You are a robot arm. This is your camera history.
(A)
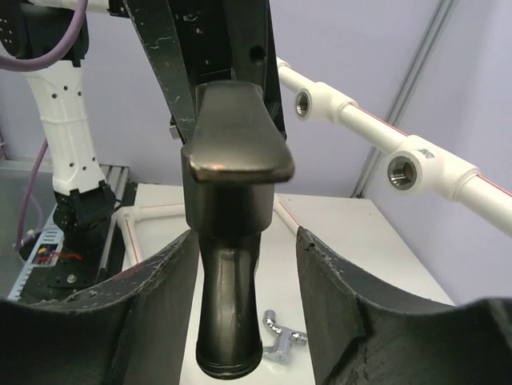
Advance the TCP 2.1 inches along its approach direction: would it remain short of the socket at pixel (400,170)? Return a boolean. True
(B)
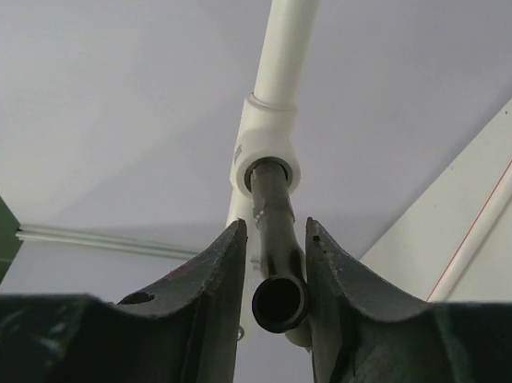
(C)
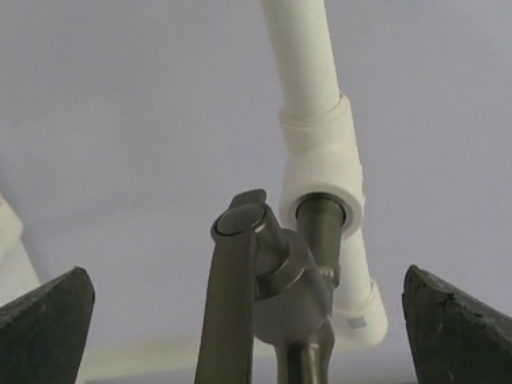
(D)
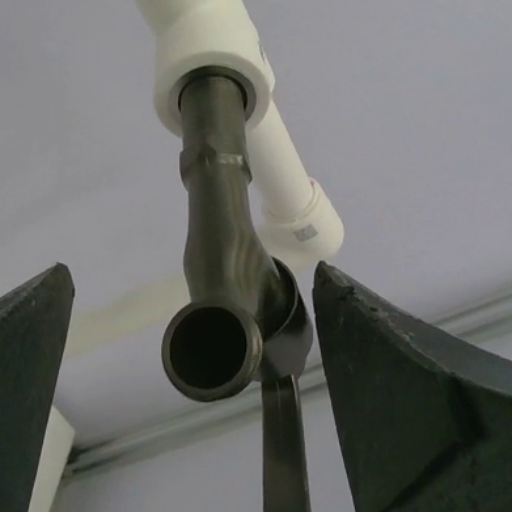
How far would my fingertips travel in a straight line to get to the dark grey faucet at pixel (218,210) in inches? 1.5 inches
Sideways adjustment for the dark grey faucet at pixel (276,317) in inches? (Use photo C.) Right: 0.4 inches
